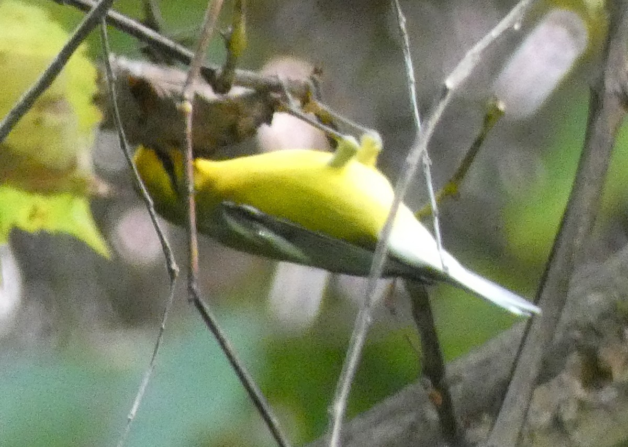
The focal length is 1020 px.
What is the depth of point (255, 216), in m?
0.265
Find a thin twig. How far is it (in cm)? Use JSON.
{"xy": [467, 157], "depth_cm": 29.4}
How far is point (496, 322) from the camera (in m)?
0.350
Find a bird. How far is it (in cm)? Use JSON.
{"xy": [310, 213], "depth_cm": 25.8}
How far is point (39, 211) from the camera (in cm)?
31.7
